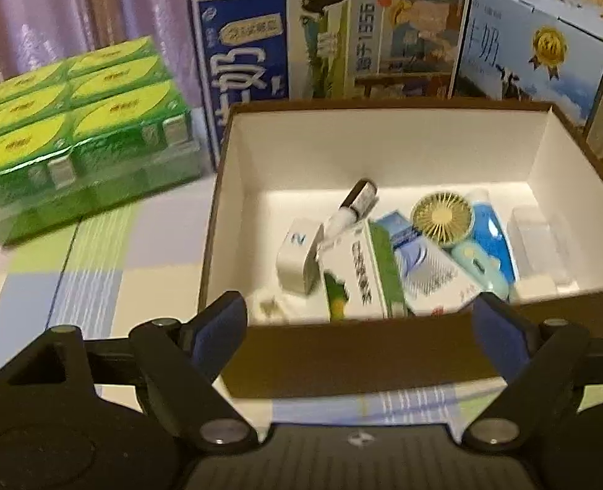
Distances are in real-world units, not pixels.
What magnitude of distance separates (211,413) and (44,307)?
1.397ft

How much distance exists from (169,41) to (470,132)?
3.886 ft

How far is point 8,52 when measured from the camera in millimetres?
1256

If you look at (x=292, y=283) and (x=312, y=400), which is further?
(x=292, y=283)

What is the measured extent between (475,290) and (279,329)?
18.6cm

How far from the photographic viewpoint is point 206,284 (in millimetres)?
292

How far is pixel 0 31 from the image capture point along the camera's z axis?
1.188 m

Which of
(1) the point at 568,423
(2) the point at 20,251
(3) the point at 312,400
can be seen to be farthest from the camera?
(2) the point at 20,251

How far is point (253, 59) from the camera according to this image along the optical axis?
1.399 ft

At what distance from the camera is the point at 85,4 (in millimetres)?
1167

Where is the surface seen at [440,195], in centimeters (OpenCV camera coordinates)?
(13.5, -4.7, 43.6)

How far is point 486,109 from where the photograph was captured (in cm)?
43.2

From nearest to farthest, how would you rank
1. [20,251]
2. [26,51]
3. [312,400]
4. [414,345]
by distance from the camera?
[414,345] < [312,400] < [20,251] < [26,51]

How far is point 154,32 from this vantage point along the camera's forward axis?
1.287 meters

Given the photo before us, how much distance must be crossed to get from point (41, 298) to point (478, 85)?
1.891ft

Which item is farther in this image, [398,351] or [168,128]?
[168,128]

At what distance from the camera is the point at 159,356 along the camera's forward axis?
87 mm

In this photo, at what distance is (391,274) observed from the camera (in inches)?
13.93

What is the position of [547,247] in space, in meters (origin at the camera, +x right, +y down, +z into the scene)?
(0.256, 0.008, 0.438)

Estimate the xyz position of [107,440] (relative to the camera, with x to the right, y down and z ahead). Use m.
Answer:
(-0.029, 0.029, 0.060)

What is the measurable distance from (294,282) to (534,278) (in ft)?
0.712

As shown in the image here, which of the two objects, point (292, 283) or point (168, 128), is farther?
point (168, 128)

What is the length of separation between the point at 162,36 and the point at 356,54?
1.109 m
